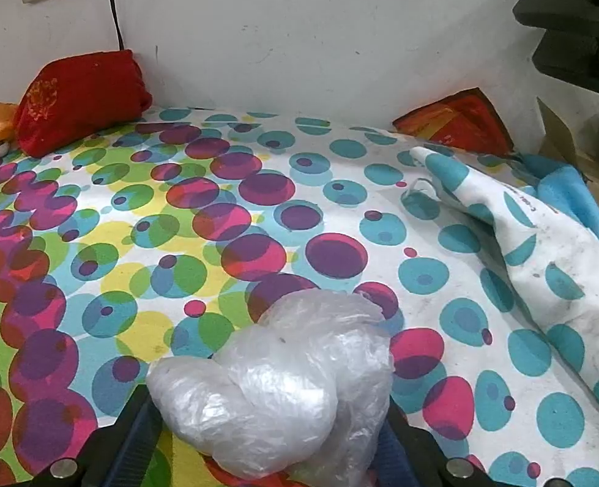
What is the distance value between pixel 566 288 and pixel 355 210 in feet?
0.372

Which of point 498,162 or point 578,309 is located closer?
point 578,309

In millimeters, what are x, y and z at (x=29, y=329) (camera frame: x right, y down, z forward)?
(-116, 34, 129)

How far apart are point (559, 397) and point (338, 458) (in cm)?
11.0

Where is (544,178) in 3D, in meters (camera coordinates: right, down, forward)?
(0.160, -0.048, 0.207)

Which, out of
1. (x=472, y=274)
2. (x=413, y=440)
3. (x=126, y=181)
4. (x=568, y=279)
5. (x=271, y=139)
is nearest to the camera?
(x=413, y=440)

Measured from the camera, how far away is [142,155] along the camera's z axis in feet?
0.750

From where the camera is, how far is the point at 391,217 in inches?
7.79

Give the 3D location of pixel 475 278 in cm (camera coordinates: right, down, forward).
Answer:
(8.7, 1.4, 17.1)

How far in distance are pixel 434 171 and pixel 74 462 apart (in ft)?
0.609

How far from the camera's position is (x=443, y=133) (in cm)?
26.1

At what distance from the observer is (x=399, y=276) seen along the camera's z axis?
16.7 centimetres

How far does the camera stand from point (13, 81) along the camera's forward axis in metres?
0.260

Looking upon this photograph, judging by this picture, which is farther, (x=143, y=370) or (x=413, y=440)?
(x=143, y=370)

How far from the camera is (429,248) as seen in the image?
0.183 meters

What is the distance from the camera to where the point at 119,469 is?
6.5 centimetres

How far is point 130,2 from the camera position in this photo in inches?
8.66

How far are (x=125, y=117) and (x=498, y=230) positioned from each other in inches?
9.81

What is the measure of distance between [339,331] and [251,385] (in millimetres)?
28

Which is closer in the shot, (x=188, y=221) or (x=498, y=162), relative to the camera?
(x=188, y=221)

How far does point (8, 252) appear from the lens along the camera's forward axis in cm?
16.0

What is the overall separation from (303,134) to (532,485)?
0.787ft

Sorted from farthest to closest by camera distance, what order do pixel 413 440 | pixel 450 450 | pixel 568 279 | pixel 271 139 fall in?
pixel 271 139, pixel 568 279, pixel 450 450, pixel 413 440
